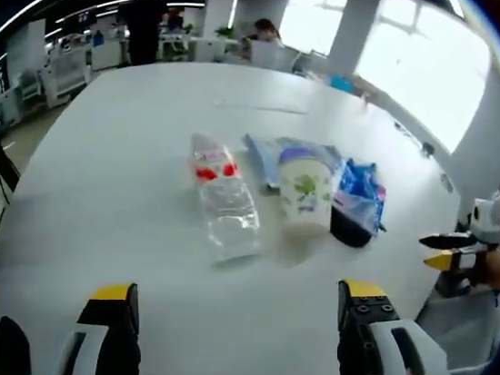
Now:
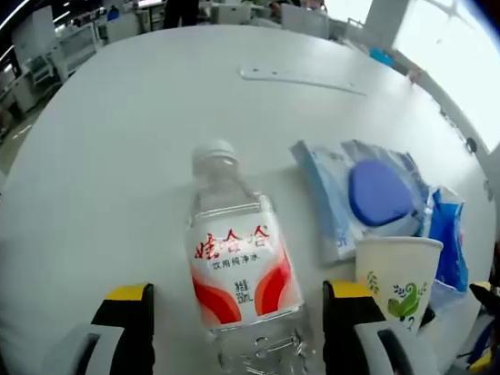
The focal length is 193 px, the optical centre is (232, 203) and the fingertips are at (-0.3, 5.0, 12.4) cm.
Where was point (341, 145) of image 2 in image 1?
[275, 140]
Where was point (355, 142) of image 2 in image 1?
[286, 138]
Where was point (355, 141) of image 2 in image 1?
[285, 137]
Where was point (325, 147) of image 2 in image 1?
[263, 139]
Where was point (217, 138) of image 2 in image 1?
[191, 139]
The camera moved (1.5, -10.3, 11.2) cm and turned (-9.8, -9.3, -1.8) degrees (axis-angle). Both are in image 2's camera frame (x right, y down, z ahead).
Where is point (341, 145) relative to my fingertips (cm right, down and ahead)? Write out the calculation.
Same point in image 1: (275, 140)
Lens distortion: noticeable, but triangulation still works here
With the camera's turn undone = (275, 140) rotated by (9.8, 9.3, 1.8) degrees = (317, 98)
Disparity in y = 98 − 145 = -47 px
Pixels from centre = 98 − 203 = -105 px
Depth = (focal length × move down − pixels from centre × move ahead) / disparity = (193 × (-10.3) − (-105) × 11.2) / (-47) = (-1987.9 − (-1176)) / (-47) = -811.9 / (-47) = 17.3 cm
Right of the camera ≈ 11.4 cm
Down from the camera ≈ -6.0 cm
From the fingertips = (right, down, depth) − fingertips = (11.4, -6.0, 17.3) − (-0.3, 5.0, 12.4) = (11.7, -11.0, 4.9) cm
Is that point where the fingertips would close? no
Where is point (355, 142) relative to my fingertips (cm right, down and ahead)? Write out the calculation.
Same point in image 1: (286, 138)
Lens distortion: too large to triangulate
Estimated depth ≈ 18.4 cm
Right of the camera ≈ 14.4 cm
Down from the camera ≈ -7.2 cm
From the fingertips = (right, down, depth) − fingertips = (14.4, -7.2, 18.4) − (-0.3, 5.0, 12.4) = (14.7, -12.2, 6.0) cm
Is that point where the fingertips would close? no
